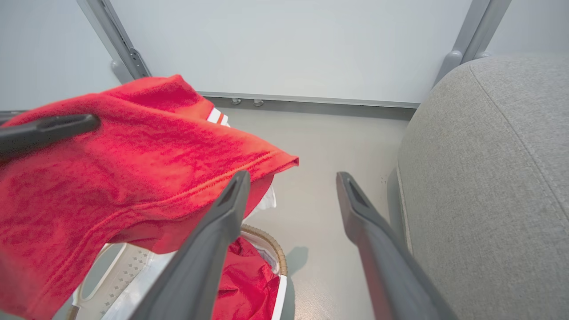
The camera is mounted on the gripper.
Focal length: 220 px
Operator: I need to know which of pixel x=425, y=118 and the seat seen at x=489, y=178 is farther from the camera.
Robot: pixel x=425, y=118
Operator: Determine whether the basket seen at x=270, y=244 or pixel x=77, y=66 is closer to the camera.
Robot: the basket seen at x=270, y=244
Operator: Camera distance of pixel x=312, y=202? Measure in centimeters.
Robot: around 55.3 centimeters
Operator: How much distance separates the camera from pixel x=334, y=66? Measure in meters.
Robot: around 0.631 meters
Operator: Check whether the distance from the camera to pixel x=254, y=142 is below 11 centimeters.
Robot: no
